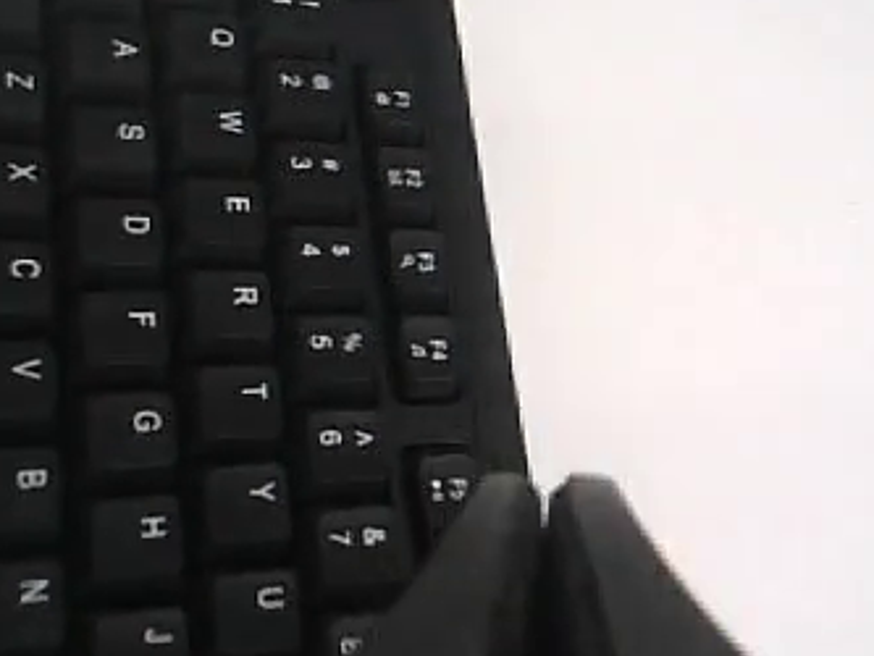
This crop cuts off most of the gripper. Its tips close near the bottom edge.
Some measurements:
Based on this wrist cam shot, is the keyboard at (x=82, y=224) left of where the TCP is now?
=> yep
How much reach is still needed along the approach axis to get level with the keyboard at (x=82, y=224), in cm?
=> approx. 11.7cm
